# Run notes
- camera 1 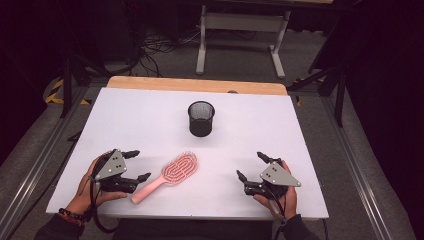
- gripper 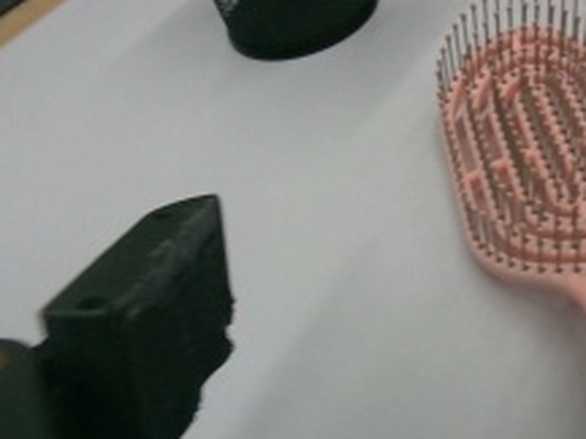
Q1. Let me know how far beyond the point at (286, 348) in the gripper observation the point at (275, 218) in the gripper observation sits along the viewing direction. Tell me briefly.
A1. 42 mm behind.

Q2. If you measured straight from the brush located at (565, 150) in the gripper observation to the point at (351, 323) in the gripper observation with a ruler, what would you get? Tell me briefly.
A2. ~98 mm

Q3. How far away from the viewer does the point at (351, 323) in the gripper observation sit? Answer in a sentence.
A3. I'd say 190 mm.

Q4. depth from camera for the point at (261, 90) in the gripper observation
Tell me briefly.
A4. Roughly 295 mm from the viewpoint.

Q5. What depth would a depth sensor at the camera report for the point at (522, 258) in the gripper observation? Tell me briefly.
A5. 181 mm or so.

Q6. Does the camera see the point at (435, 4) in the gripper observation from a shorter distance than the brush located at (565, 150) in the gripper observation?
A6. nope

